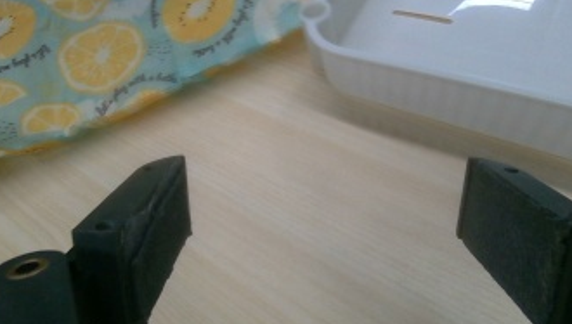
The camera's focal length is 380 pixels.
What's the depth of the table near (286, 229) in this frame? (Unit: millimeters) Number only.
177
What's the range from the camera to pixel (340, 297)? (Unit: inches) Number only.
6.2
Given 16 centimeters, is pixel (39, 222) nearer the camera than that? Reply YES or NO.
NO
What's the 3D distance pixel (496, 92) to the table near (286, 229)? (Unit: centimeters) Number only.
10.7
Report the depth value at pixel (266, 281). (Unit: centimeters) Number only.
16.8
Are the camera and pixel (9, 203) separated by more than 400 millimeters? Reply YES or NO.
NO
